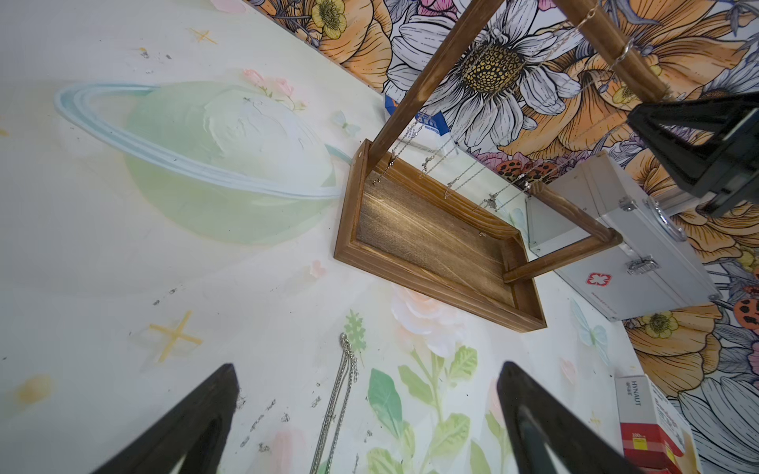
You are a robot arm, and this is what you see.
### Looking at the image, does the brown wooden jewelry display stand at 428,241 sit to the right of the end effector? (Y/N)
Y

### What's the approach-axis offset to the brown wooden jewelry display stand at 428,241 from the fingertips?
Still 25.6 centimeters.

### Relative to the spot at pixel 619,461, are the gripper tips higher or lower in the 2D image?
In the 2D image, the gripper tips appear higher than the spot at pixel 619,461.

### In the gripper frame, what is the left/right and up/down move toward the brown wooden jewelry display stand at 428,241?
Move the gripper 7.8 centimeters right and 9.0 centimeters down.

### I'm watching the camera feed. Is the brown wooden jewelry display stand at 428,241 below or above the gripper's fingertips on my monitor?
In the shot, the brown wooden jewelry display stand at 428,241 is above the gripper's fingertips.

